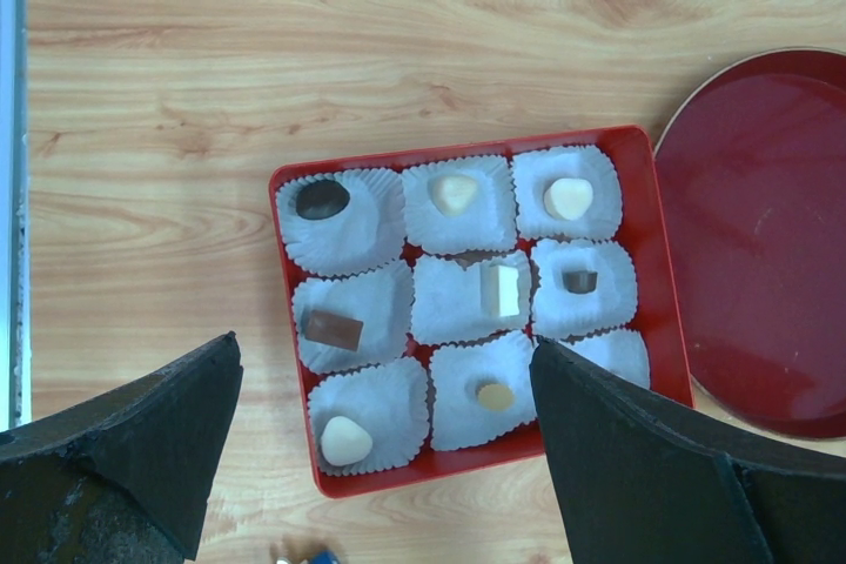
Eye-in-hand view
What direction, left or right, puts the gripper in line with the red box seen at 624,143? Right
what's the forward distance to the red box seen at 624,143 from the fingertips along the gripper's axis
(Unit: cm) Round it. Roughly 22 cm
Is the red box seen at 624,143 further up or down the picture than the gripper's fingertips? Up
